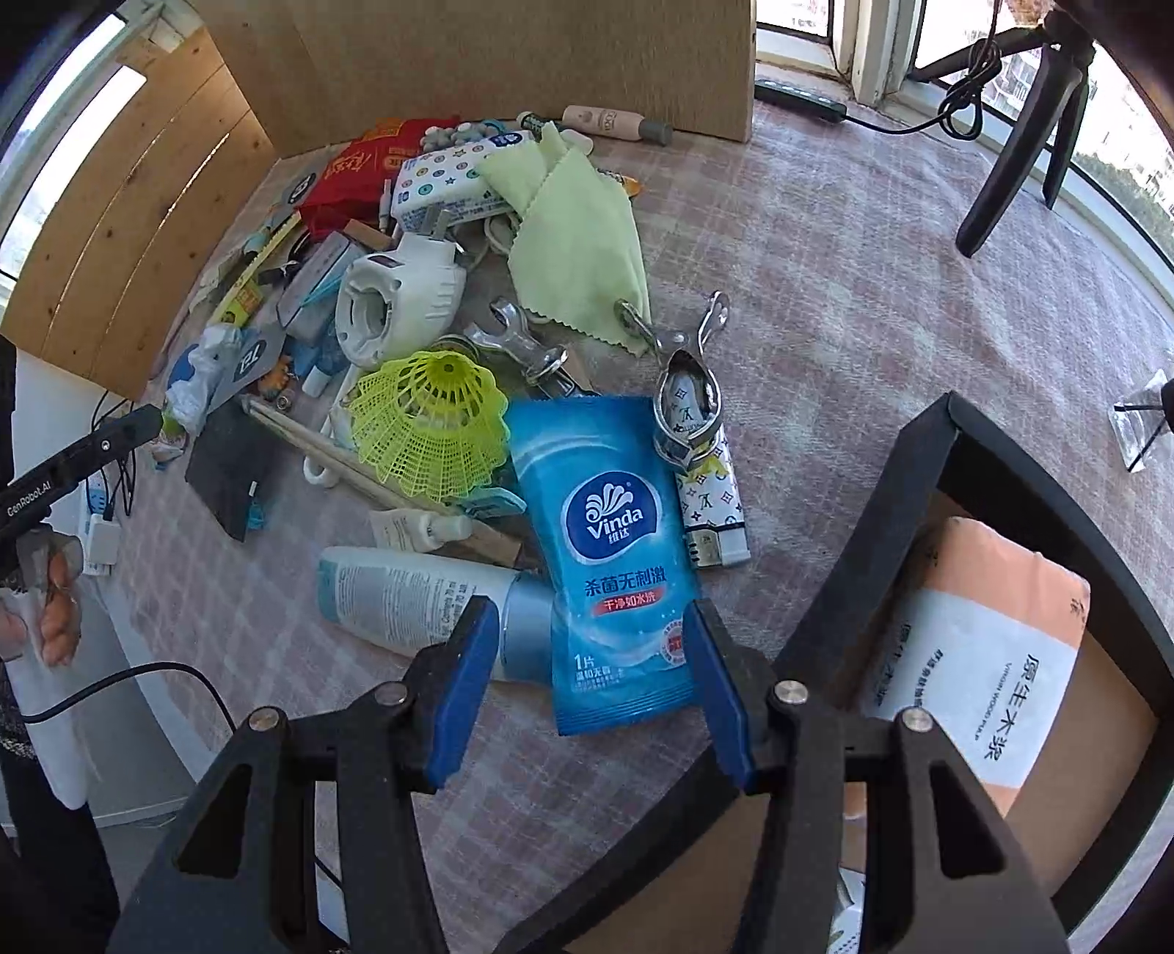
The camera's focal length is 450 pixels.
The physical width of the blue wipe packet comes out to 0.050 m.
The distance from the camera to the blue wipe packet is 0.162 m.
